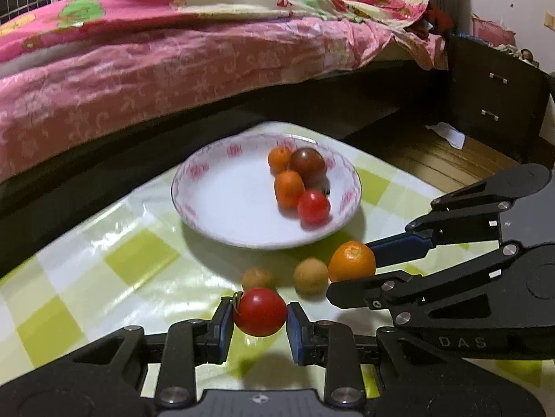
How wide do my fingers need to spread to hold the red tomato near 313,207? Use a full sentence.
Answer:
A gripper closing on the red tomato near 313,207 needs an opening of about 2.9 cm.
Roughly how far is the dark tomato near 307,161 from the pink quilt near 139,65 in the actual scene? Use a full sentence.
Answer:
The actual distance between the dark tomato near 307,161 and the pink quilt near 139,65 is close to 21.7 cm.
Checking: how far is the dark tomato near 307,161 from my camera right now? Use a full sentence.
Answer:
The range from the camera to the dark tomato near 307,161 is 28.1 cm.
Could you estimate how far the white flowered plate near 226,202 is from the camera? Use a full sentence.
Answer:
The distance between the lens and the white flowered plate near 226,202 is 28.9 cm.
